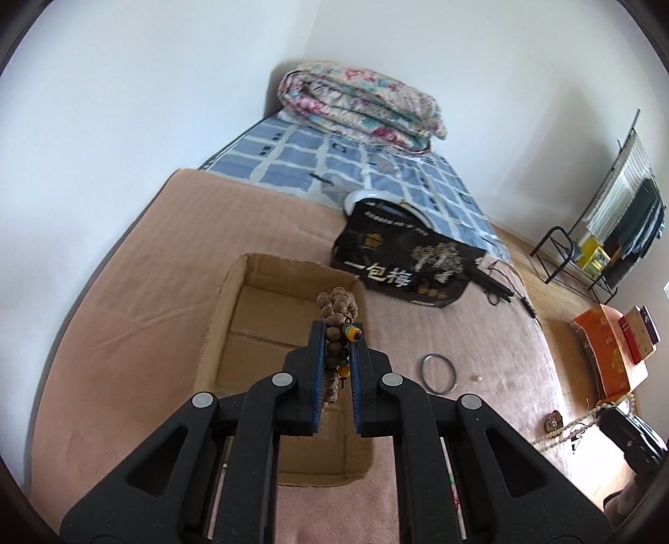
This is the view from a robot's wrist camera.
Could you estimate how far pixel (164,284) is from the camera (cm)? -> About 30.8 centimeters.
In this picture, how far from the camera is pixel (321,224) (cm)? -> Its depth is about 51.3 centimeters.
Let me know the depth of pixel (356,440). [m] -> Pixel (356,440) sits about 0.227 meters away.
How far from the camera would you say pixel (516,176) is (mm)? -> About 1493 millimeters.
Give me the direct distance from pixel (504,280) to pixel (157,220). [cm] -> About 82.3 centimeters apart.
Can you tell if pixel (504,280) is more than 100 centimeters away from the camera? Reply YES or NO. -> NO.
